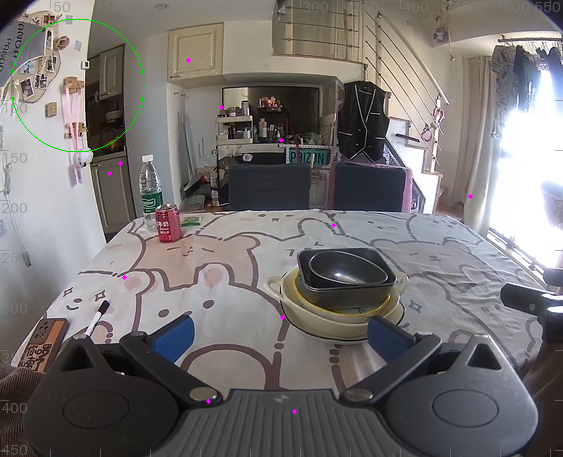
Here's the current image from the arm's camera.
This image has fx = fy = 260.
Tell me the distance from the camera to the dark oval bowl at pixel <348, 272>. Roughly 0.405 metres
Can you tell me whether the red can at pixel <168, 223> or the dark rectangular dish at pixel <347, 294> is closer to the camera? The dark rectangular dish
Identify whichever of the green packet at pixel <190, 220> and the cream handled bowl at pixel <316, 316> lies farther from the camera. The green packet
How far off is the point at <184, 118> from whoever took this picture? Roughly 2.301 metres
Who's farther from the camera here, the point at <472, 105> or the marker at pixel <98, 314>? The point at <472, 105>
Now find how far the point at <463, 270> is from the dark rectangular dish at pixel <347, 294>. Roughly 0.425 metres
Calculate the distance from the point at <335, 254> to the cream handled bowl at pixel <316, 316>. Roughly 0.127 metres
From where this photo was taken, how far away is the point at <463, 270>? Roughly 0.546 metres
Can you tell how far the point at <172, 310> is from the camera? Roughly 0.428 metres
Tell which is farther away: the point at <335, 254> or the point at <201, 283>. The point at <201, 283>
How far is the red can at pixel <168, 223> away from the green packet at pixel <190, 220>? Roughly 0.156 metres
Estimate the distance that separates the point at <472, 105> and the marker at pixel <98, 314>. Roughly 3.809 metres
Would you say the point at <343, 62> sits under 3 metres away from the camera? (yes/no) Yes
